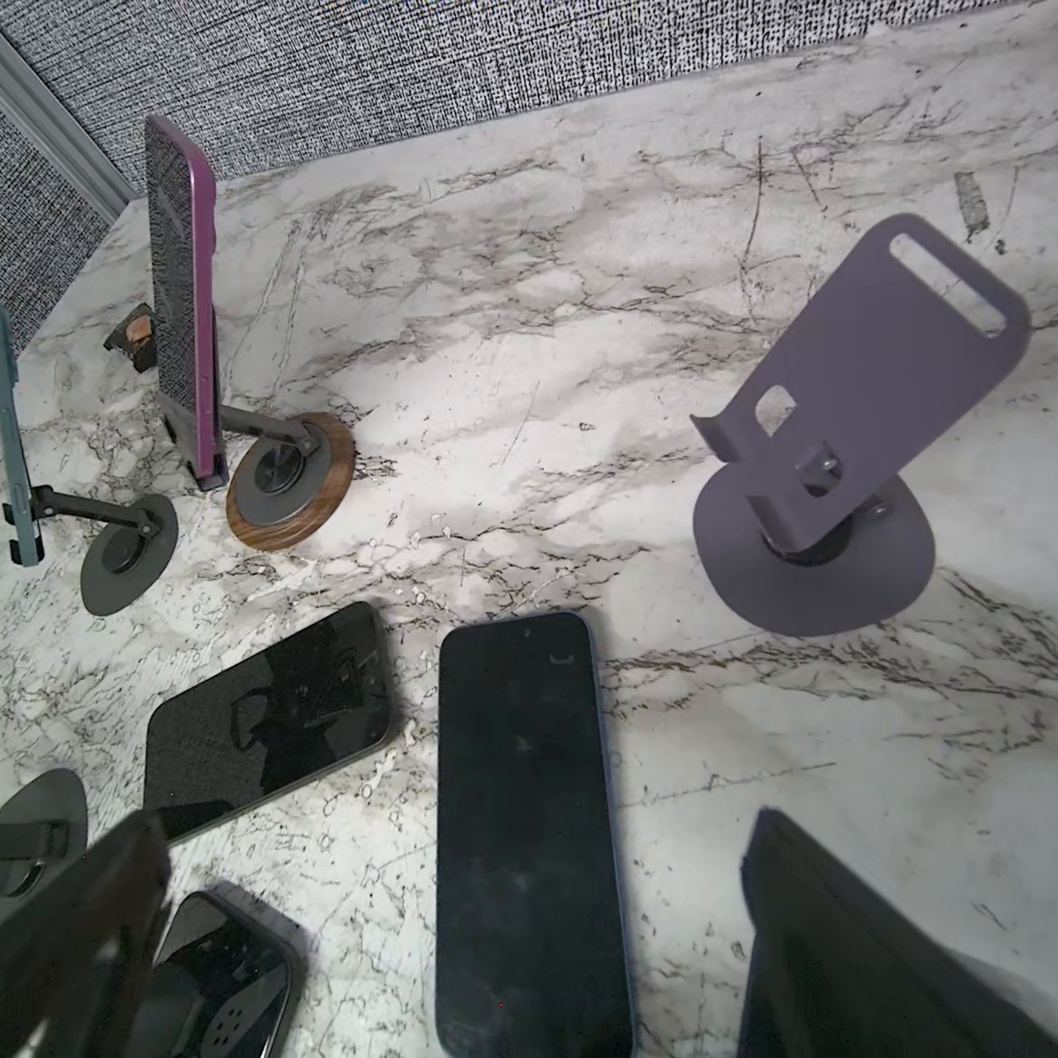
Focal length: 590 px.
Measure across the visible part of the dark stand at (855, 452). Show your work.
True span ≈ 13.8 cm
Edges: (720, 596), (1009, 289)
Span in the image = √((1009 − 720)² + (596 − 289)²) = 422 px
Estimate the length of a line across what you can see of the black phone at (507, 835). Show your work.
True span ≈ 7.0 cm
Edges: (437, 835), (612, 835)
Span in the image = 612 − 437 = 175 px
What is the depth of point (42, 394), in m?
0.61
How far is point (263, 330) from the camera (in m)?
0.50
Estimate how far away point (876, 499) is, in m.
0.24
